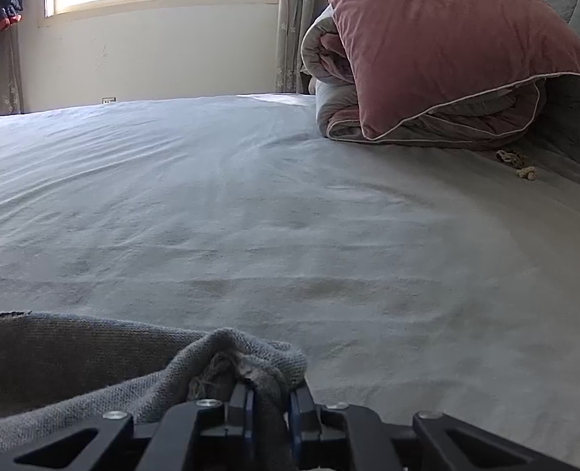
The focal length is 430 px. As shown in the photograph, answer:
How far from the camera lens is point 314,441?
0.09 m

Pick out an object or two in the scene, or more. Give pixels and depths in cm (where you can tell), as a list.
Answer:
- pink pillow (438, 15): 57.3 cm
- rolled quilt (427, 118)

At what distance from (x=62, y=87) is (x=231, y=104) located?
1.65 m

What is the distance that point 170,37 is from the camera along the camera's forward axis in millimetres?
2180

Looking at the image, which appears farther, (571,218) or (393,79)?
(393,79)

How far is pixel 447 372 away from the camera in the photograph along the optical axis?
26.0 centimetres

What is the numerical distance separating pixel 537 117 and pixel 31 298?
986mm

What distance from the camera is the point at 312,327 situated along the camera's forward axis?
11.80 inches

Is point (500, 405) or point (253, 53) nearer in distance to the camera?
point (500, 405)

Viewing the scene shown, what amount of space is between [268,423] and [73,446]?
2.35 inches

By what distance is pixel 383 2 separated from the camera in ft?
2.06

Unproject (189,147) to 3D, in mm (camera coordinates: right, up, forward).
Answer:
(-180, 162, 754)

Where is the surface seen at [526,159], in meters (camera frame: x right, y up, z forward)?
(0.471, 0.163, 0.755)

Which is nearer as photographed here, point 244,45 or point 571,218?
point 571,218

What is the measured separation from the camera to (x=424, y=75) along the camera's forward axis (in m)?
0.60

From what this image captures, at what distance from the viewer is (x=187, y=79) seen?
2280mm

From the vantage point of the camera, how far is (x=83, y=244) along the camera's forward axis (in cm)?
41.2

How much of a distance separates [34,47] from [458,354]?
274.8cm
